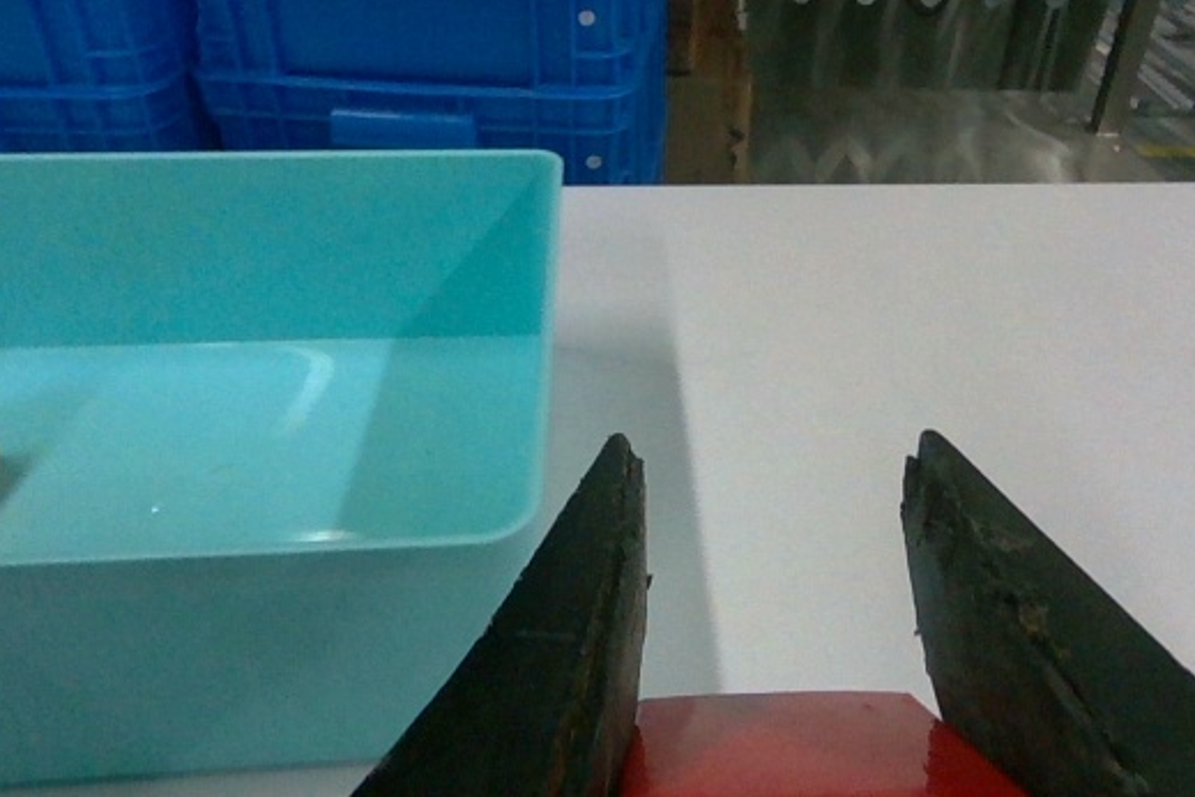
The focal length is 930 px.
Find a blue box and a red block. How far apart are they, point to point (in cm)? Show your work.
Blue box: at (256, 372), depth ≈ 43.1 cm
Red block: at (751, 745), depth ≈ 7.6 cm
Difference across the image ≈ 20.4 cm
Depth difference = 43.1 - 7.6 = 35.5 cm
Straight-line distance = √(difference across the image² + depth difference²) = √(20.4² + 35.5²) = 40.9 cm
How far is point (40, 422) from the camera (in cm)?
39.8
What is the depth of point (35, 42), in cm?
59.4
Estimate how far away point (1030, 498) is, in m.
0.389
